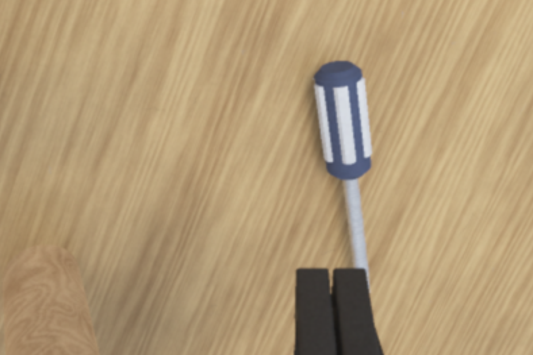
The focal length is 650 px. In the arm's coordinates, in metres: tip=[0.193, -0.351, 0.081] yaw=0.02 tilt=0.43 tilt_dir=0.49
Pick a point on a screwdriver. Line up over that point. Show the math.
Screwdriver: at (345, 141)
Where the gripper would land: (157, 78)
Gap right in the picture ≈ 0.069 m
Gap up in the picture ≈ -0.027 m
Picture right, in the arm's axes = (cos(yaw), sin(yaw)) = (cos(0.02), sin(0.02)) = (1.000, 0.020)
Picture up, in the arm's axes = (-sin(yaw), cos(yaw)) = (-0.020, 1.000)
Move = gap right * picture right + gap up * picture up = 0.069 * (1.000, 0.020) + (-0.027) * (-0.020, 1.000) = (0.070, -0.026) m
New position = tip + move = (0.193, -0.351) + (0.070, -0.026) = (0.263, -0.377) m
Distance to move = sqrt(0.070^2 + (-0.026)^2) = 0.075 m
Lined up to begin with (within 0.02 m)? 0.075 >= 0.02, so no
